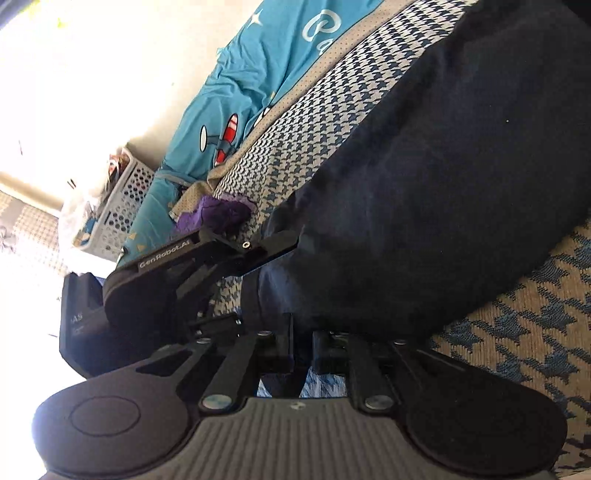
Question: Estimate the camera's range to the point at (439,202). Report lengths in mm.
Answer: Around 148 mm.

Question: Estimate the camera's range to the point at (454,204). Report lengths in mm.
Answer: Around 138 mm.

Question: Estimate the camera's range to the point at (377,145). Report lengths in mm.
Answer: Around 214 mm.

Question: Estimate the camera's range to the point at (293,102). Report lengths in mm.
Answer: Around 458 mm.

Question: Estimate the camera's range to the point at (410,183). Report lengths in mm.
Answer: Around 172 mm.

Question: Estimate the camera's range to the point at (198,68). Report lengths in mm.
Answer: Around 534 mm.

